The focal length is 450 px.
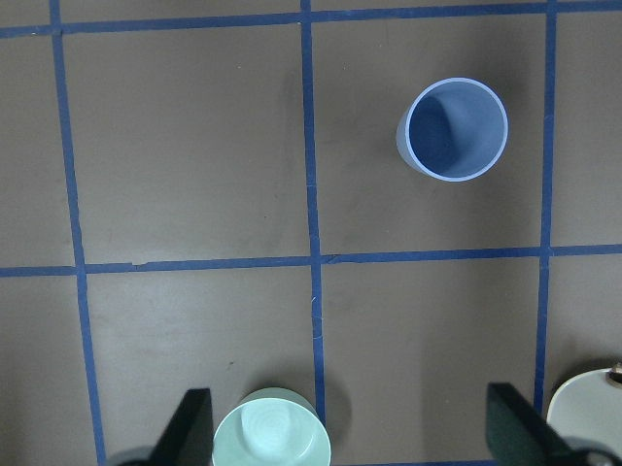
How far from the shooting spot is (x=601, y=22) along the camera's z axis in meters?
0.429

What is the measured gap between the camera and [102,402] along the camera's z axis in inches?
19.32

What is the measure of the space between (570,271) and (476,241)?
0.104 meters

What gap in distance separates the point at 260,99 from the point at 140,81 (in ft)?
0.389

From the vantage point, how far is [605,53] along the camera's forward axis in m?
0.433

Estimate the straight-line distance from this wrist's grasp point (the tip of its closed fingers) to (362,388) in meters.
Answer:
0.347

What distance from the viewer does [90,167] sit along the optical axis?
453 mm

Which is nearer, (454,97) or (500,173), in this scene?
(454,97)

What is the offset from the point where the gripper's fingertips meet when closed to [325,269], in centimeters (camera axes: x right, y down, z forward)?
(0.1, -2.0, 30.7)

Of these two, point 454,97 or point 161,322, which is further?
point 161,322

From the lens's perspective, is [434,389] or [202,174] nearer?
[202,174]

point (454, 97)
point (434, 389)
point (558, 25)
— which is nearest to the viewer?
point (454, 97)

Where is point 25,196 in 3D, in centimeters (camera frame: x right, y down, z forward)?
(-29.2, -3.7, 45.8)

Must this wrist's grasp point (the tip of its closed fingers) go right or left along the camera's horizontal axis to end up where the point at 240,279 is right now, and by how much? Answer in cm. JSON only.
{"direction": "left", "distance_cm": 8.7}

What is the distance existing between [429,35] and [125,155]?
1.046ft

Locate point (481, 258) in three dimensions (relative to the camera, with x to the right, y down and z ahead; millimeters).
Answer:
(173, 26, 464)

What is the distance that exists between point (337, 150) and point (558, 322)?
0.962 ft

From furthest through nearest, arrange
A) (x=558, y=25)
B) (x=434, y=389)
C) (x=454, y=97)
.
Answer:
(x=434, y=389) → (x=558, y=25) → (x=454, y=97)

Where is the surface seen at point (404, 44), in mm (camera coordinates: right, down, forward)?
(88, -181, 434)

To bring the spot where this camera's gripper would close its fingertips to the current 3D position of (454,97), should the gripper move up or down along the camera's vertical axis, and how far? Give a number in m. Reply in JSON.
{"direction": "up", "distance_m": 0.174}

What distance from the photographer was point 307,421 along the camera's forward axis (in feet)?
1.599

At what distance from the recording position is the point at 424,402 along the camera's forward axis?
19.22 inches

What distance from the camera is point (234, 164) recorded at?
451mm

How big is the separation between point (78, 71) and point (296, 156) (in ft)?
0.748

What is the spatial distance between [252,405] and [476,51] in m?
0.427

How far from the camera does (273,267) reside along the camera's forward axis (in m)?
0.467

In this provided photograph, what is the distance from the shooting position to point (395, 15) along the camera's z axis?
16.91 inches
